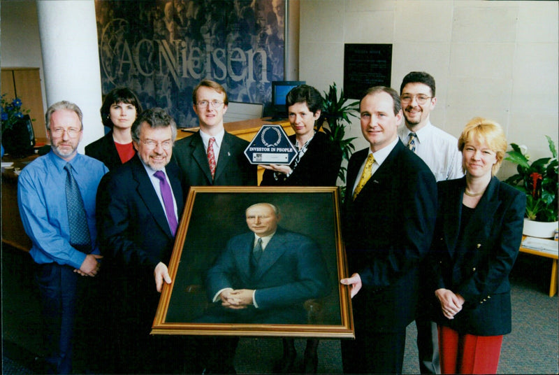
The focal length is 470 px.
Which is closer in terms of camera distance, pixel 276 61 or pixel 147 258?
pixel 147 258

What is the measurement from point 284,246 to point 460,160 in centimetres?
136

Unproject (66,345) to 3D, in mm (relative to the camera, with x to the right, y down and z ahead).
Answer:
(-1220, 908, 2674)

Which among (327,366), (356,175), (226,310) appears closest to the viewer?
(226,310)

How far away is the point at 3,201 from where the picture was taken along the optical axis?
4590 millimetres

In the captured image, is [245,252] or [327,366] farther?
[327,366]

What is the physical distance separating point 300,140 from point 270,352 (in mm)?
1605

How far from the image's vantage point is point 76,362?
10.2 ft

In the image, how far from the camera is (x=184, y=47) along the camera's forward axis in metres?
8.38

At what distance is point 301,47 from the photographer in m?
6.71

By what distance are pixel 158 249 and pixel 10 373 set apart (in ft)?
5.71

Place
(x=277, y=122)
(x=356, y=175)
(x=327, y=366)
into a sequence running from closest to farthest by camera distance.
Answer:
1. (x=356, y=175)
2. (x=327, y=366)
3. (x=277, y=122)

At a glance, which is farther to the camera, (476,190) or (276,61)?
(276,61)

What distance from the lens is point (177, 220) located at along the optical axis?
231 cm

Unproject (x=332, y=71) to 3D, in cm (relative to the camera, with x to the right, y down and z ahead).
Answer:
(74, -162, 652)

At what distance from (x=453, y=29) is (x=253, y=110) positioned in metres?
3.21

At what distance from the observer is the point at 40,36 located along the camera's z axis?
141 inches

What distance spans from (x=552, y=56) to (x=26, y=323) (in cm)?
546

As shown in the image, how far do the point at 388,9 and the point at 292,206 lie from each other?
4.42 metres

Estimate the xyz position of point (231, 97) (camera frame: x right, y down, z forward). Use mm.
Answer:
(-801, -1503, 7801)

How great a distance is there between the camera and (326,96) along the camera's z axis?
6.02 meters

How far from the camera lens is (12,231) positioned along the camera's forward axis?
4734 millimetres

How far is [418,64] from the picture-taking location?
18.5 feet
